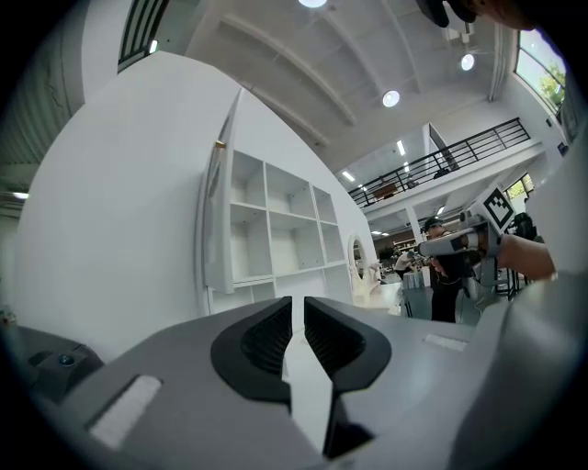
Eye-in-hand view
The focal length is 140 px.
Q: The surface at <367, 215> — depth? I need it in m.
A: 4.35
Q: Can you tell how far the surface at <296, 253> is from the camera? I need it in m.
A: 1.03
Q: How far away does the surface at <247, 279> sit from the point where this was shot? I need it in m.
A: 0.50
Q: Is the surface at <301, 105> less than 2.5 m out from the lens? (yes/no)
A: no
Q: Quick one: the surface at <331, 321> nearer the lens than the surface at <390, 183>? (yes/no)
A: yes
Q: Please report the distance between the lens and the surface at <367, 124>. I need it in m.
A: 4.10
